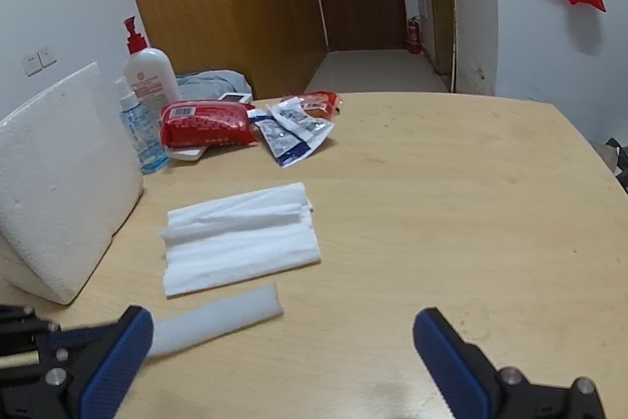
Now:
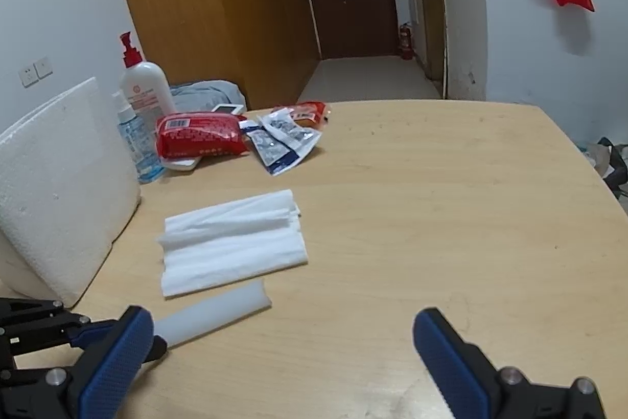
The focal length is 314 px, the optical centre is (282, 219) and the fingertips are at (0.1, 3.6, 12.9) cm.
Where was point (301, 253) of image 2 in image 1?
[314, 251]
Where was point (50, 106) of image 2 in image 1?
[47, 93]
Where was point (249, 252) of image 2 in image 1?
[257, 249]
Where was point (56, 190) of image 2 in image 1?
[53, 181]
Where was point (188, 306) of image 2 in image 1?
[193, 307]
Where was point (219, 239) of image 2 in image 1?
[226, 234]
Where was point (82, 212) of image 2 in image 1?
[80, 204]
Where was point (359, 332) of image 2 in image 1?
[371, 338]
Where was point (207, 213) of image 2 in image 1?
[213, 206]
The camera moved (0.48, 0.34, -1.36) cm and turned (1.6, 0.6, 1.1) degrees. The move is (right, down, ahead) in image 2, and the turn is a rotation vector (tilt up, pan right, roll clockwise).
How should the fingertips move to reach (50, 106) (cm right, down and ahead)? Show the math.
Same point in image 1: (47, 93)
Lens distortion: too large to triangulate
Depth by eye: about 20.8 cm
Right of the camera: about -20.6 cm
Down from the camera: about -10.0 cm
From the fingertips = (right, down, depth) - fingertips = (-20.6, -10.0, 20.8) - (0.1, 3.6, 12.9) = (-20.7, -13.6, 7.9) cm
Between the fingers? no
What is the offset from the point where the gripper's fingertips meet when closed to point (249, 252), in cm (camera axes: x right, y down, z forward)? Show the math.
Same point in image 1: (257, 249)
Lens distortion: small
Corrected for the turn = (257, 249) rotated by (-1.6, -0.6, -1.1) degrees = (254, 258)
Shift in y = 258 - 252 = 6 px, too small to triangulate
Depth by eye: about 24.1 cm
Right of the camera = (x - centre x) * depth / focal length = (249 - 282) * 24.1 / 314 = -2.5 cm
Down from the camera = (y - centre y) * depth / focal length = (252 - 219) * 24.1 / 314 = 2.5 cm
From the fingertips = (right, down, depth) - fingertips = (-2.5, 2.5, 24.1) - (0.1, 3.6, 12.9) = (-2.6, -1.1, 11.2) cm
Between the fingers? no
